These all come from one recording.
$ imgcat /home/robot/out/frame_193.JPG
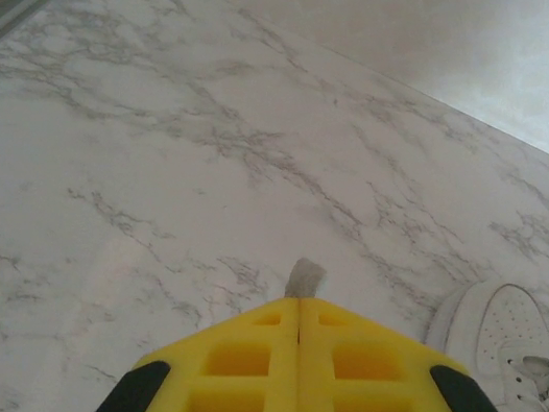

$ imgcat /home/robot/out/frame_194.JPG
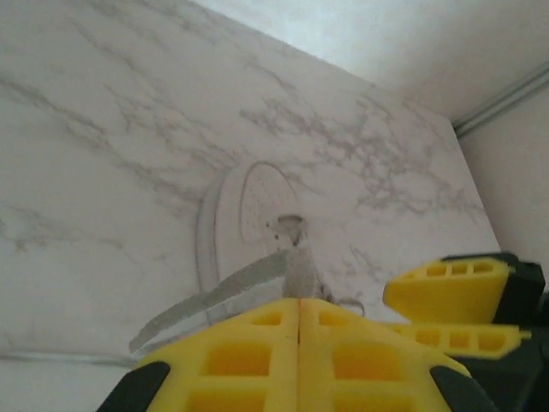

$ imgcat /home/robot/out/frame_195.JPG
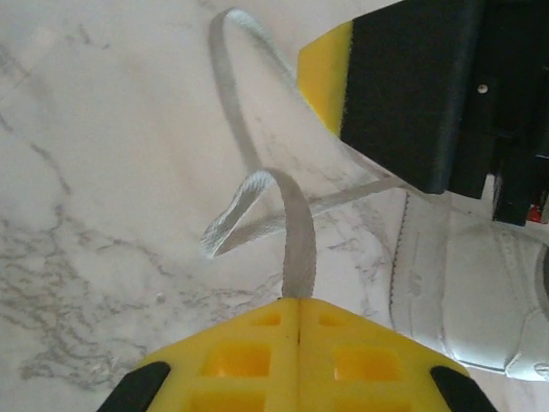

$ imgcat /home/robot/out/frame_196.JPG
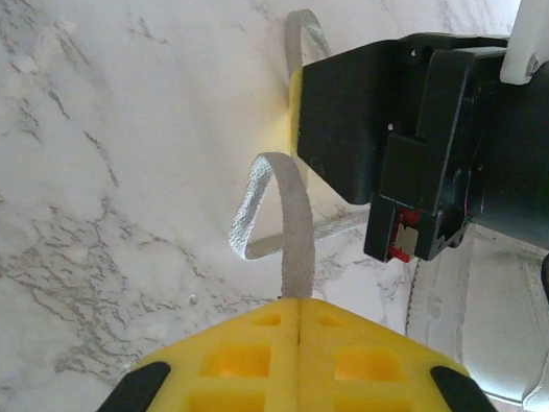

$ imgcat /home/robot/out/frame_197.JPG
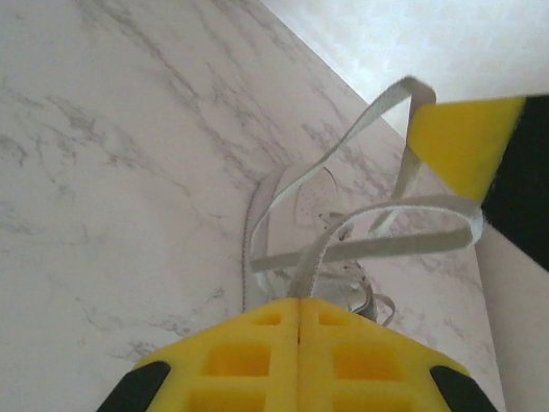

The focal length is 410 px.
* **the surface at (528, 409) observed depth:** 28.2 inches
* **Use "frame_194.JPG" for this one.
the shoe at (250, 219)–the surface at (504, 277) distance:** 8.8 inches
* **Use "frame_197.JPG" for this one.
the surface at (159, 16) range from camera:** 16.6 inches
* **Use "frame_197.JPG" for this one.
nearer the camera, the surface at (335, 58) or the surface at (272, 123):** the surface at (272, 123)
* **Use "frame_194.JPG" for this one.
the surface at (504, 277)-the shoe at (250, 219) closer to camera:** the surface at (504, 277)
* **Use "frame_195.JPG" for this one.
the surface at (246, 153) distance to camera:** 7.8 inches
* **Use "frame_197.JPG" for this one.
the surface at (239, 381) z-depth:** 2.4 inches
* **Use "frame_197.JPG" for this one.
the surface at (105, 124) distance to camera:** 13.3 inches
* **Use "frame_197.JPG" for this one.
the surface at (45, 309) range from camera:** 10.4 inches
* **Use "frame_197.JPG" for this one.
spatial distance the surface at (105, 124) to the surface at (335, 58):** 16.7 inches
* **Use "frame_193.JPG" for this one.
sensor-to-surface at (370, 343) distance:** 2.8 inches
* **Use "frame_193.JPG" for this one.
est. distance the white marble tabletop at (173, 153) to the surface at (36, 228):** 5.1 inches
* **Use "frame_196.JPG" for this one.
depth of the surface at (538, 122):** 4.2 inches
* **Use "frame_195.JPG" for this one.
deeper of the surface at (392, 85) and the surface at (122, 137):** the surface at (122, 137)
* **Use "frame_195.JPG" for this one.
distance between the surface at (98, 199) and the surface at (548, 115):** 5.6 inches
